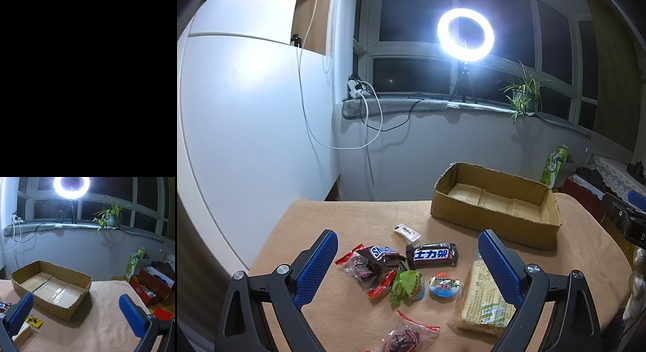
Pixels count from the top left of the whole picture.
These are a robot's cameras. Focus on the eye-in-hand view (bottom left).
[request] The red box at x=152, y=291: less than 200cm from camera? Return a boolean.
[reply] True
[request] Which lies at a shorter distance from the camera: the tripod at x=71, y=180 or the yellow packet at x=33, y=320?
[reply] yellow packet
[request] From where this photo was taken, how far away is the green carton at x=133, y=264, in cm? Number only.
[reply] 84.5
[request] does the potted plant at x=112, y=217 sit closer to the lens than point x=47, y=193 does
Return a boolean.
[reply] True
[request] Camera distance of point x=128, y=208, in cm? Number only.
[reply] 140.0
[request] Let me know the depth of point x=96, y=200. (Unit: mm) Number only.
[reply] 1286
